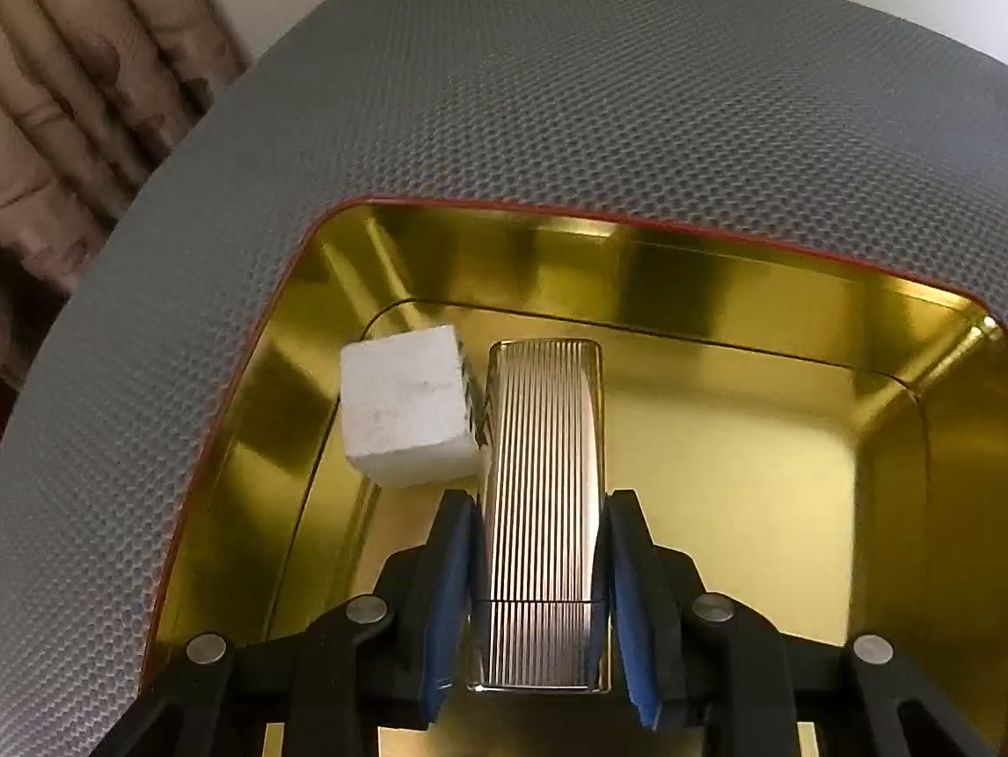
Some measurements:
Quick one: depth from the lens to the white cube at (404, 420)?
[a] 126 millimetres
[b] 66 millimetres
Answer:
a
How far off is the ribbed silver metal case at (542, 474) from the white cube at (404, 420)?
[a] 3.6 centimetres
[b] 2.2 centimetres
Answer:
a
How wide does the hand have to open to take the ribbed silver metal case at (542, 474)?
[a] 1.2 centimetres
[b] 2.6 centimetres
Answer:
b
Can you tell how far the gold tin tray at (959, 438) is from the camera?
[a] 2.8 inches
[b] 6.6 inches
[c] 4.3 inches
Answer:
c
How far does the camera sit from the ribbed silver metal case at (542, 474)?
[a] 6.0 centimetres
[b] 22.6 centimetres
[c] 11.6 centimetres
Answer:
c
